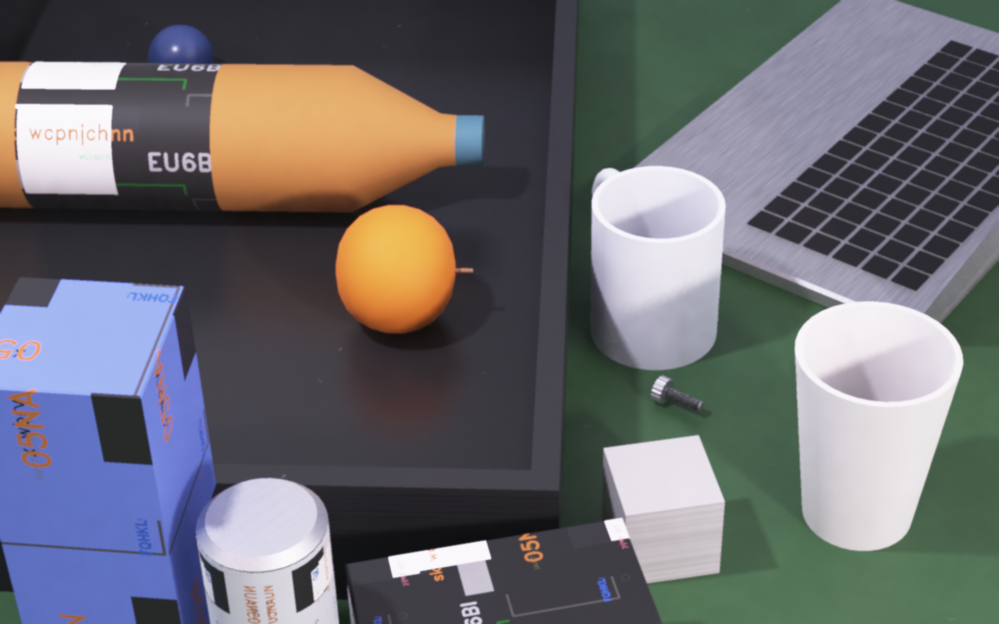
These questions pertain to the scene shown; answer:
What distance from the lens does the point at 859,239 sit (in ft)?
3.634

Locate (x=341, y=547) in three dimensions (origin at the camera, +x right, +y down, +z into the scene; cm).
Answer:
(-7.4, 11.0, 88.6)

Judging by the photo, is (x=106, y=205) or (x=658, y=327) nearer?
(x=658, y=327)

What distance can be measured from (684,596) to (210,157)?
0.394 metres

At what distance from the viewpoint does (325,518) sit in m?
0.766

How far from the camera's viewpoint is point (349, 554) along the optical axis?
888 millimetres

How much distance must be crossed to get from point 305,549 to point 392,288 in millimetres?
287

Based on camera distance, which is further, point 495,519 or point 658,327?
point 658,327

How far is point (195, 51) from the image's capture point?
4.090 feet

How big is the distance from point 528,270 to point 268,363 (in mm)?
166

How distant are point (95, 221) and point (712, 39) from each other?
1.466ft

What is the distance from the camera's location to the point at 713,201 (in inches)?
40.32

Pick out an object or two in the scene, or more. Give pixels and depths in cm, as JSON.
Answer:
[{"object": "cup", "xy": [866, 439], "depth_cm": 87.2}, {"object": "bottle", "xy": [216, 137], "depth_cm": 110.0}]

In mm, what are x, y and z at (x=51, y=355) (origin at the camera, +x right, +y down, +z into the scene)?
(-175, 17, 741)

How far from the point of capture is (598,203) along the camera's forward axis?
1019 millimetres

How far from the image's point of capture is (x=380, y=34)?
1.325 meters

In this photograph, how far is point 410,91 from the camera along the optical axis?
1265 mm
